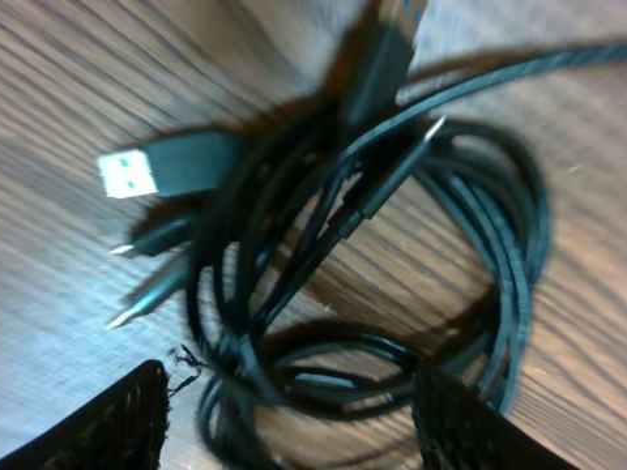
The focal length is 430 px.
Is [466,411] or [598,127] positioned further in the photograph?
[598,127]

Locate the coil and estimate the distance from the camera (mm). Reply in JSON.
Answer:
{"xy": [374, 263], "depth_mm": 138}

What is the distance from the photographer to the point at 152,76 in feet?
0.37

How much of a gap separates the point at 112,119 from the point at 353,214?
0.07 metres

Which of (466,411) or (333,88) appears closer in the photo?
(466,411)

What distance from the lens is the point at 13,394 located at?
0.467ft

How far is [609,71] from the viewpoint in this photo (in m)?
0.12

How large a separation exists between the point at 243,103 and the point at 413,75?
0.158ft

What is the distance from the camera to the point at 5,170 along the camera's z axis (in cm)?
11.7

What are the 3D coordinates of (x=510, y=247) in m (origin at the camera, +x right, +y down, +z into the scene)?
(0.060, 0.004, 0.132)

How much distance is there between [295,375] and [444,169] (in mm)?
83

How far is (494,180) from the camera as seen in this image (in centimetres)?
12.8

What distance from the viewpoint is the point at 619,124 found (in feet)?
0.43

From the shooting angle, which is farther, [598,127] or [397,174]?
[598,127]

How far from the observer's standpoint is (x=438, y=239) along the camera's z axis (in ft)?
0.45

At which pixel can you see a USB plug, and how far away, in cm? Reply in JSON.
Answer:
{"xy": [127, 172], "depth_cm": 11.7}

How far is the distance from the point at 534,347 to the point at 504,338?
0.092ft

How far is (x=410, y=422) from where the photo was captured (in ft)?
0.53

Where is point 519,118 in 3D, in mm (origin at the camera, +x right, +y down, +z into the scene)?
(60, -34, 127)
